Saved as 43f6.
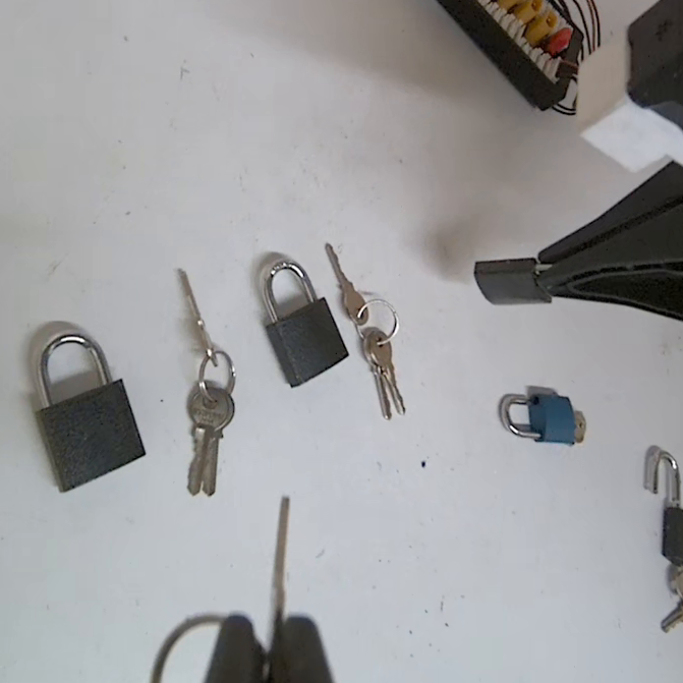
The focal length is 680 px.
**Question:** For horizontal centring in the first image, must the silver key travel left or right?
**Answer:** right

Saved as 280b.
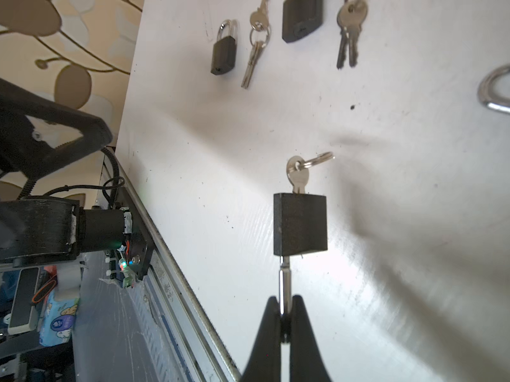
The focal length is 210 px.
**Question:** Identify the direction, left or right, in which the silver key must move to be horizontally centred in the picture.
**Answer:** left

